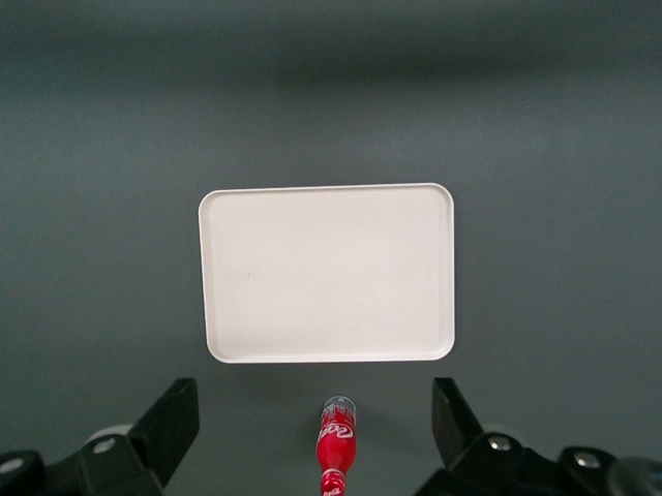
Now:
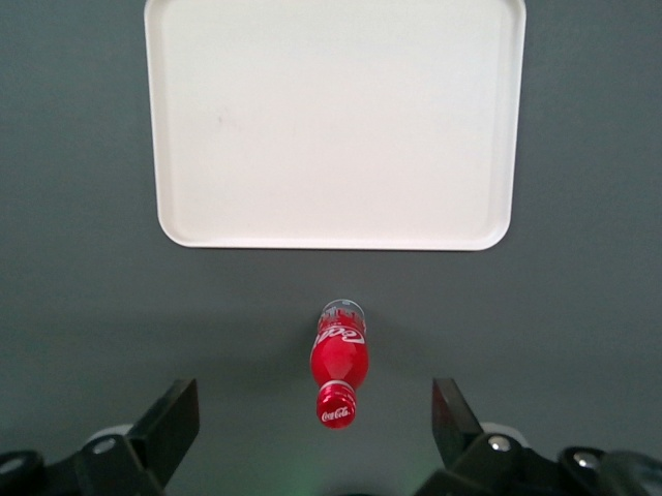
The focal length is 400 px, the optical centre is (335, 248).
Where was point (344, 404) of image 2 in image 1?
[337, 486]
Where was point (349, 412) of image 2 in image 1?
[340, 491]
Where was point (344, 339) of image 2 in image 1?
[338, 435]
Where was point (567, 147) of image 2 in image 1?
[491, 285]
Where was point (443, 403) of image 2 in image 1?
on the gripper
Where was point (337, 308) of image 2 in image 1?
[335, 405]
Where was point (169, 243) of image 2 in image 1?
[213, 360]
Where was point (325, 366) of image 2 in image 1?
[325, 457]
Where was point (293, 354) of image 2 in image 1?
[304, 437]
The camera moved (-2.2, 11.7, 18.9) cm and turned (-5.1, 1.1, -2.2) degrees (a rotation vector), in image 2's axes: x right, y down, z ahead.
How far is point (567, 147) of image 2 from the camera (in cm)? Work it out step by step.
Same point in image 1: (491, 285)
Lens distortion: small
Without the rotation = (491, 285) rotated by (5.1, -1.1, 2.2) degrees = (481, 255)
Parallax in y = 255 - 147 = 108 px
Pixels from centre = 255 - 248 = 7 px
Depth = (focal length * move down - pixels from centre * move ahead) / parallax = (400 * 11.7 - 7 * 18.9) / 108 = (4680 - 132.3) / 108 = 4547.7 / 108 = 42.1 cm
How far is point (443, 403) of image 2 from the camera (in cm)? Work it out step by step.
Same point in image 1: it moves with the camera, so can't triangulate
Depth ~ 11.8 cm
